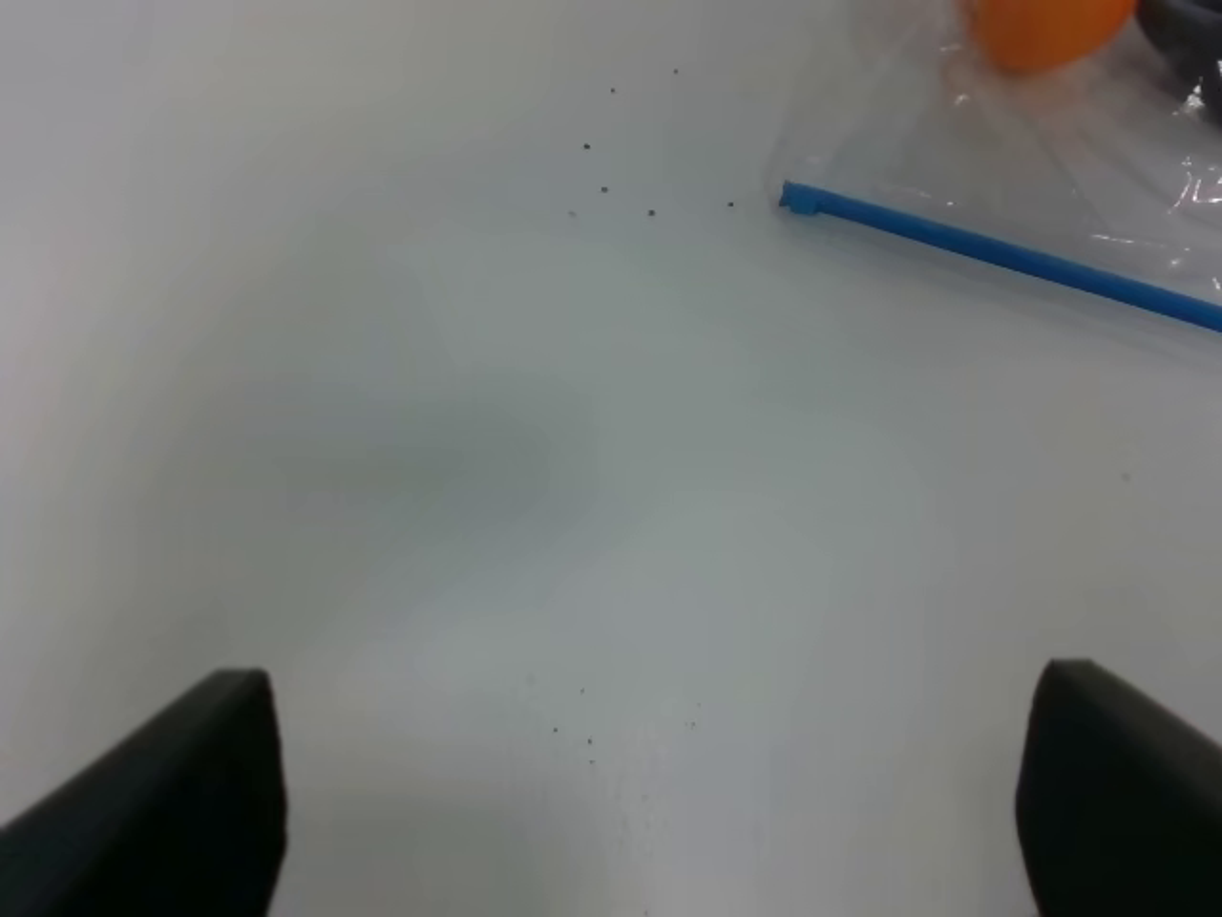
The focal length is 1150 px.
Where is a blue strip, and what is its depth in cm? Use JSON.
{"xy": [804, 199], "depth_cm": 47.6}
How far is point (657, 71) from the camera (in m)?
0.510
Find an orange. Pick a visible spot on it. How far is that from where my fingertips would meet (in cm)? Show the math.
Where the fingertips would meet: at (653, 748), depth ≈ 12.4 cm
Orange: at (1028, 37), depth ≈ 52.0 cm
Forward = object depth − fingertip depth = 52.0 − 12.4 = 39.6 cm
Right of the fingertips ≈ 17.7 cm
Down from the fingertips ≈ -22.1 cm
Total distance = √(forward² + right² + down²) = √(39.6² + 17.7² + (-22.1)²) = 48.7 cm
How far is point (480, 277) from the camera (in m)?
0.448
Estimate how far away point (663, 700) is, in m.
0.369
